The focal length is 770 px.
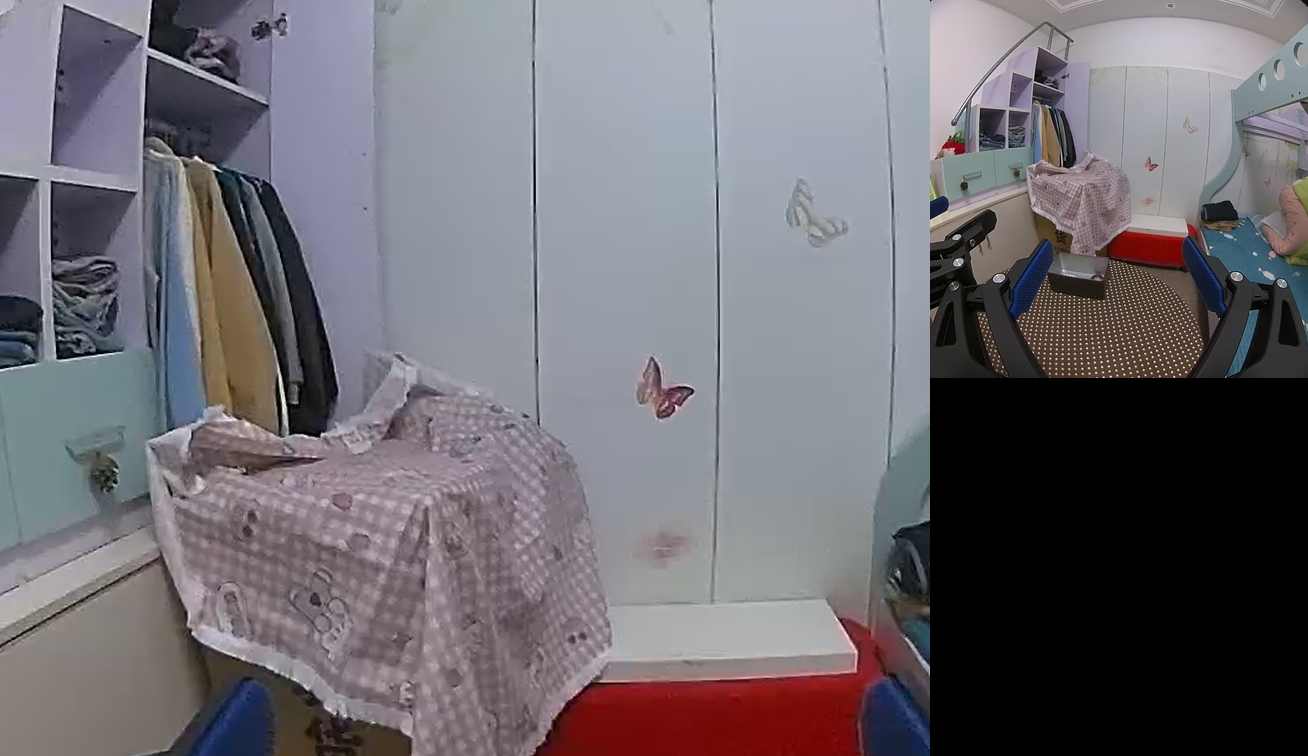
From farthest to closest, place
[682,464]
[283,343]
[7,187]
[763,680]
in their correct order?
1. [682,464]
2. [283,343]
3. [763,680]
4. [7,187]

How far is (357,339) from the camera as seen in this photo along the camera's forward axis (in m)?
1.733

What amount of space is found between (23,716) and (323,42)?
1517 millimetres

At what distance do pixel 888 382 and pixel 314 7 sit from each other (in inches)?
63.06

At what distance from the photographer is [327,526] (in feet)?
3.405

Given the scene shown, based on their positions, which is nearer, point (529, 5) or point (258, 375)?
point (258, 375)

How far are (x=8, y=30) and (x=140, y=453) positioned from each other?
2.502ft

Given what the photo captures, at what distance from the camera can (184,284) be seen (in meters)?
1.278

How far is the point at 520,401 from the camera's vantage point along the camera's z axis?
173.9 cm

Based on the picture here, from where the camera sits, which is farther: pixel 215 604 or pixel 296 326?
pixel 296 326

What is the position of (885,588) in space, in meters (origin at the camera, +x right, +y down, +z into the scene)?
(0.937, 0.459, 1.496)

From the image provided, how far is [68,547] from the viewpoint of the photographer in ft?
3.396

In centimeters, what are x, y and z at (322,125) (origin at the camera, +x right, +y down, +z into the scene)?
(-34.0, -58.9, 170.8)

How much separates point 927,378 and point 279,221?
1.479 metres

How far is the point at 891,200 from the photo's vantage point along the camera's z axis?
59.17 inches

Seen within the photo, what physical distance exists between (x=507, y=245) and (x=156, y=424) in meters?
0.860

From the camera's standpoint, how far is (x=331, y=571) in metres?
1.029

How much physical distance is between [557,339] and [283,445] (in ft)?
2.269

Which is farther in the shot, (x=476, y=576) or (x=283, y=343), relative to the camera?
(x=283, y=343)

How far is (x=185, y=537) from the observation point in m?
1.109

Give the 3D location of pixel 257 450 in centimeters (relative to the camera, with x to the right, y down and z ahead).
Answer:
(-35.1, 11.5, 125.7)

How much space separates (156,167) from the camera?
50.98 inches

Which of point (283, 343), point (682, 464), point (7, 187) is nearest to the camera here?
point (7, 187)
